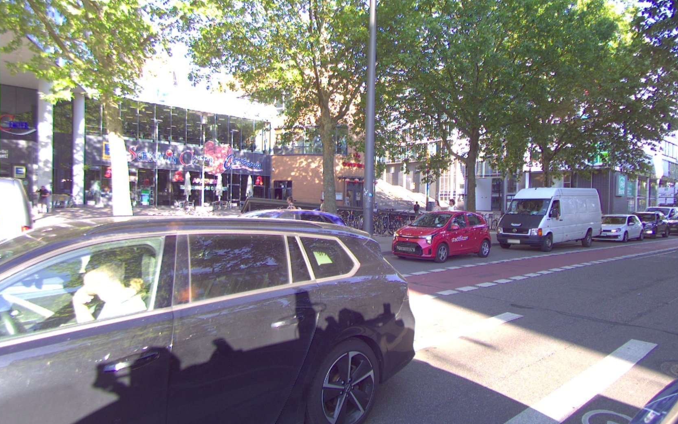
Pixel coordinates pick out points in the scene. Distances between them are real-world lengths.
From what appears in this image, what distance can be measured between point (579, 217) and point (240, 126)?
115 ft

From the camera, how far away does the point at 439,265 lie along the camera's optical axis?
1068 centimetres

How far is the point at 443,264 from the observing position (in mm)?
10849

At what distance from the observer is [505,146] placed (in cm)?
3496

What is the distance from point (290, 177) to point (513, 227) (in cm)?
3213

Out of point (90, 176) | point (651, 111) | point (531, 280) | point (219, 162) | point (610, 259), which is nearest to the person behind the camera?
point (531, 280)

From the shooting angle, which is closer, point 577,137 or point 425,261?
point 425,261

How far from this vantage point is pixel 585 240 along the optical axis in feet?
59.8

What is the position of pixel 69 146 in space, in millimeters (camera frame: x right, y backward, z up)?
(-23032, -34079, 5393)

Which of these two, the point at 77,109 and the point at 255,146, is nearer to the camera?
the point at 77,109

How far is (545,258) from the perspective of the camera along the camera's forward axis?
41.8 ft

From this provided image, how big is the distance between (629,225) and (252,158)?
34.7 meters

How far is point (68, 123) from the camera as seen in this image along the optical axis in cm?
3764

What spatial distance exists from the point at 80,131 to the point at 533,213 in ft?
115

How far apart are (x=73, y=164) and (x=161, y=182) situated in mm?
7466

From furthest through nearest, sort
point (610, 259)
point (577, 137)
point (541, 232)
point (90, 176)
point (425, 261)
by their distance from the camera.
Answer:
point (90, 176) → point (577, 137) → point (541, 232) → point (610, 259) → point (425, 261)

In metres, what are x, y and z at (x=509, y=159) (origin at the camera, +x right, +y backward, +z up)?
(14.38, -34.57, 4.33)

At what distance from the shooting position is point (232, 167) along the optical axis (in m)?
43.5

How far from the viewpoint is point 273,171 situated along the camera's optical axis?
46260 millimetres

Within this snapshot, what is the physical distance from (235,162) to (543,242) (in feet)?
114

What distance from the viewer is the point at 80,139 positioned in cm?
3364

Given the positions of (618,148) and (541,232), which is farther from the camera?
(618,148)

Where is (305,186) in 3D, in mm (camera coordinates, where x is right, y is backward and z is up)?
(-3726, -45031, 2799)
